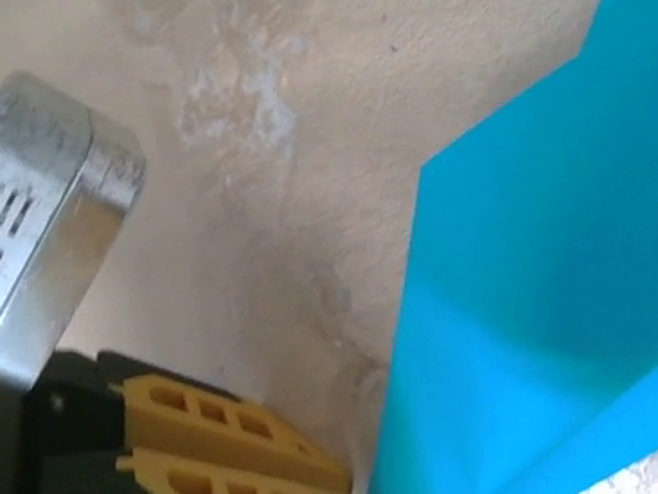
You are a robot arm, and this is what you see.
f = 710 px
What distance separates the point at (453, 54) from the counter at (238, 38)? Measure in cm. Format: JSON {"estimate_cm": 5.8}
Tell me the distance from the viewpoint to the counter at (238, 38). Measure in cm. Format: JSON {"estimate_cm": 17.3}
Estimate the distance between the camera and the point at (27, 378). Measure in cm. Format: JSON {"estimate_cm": 11.7}
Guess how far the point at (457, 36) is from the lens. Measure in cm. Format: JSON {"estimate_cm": 13.9}
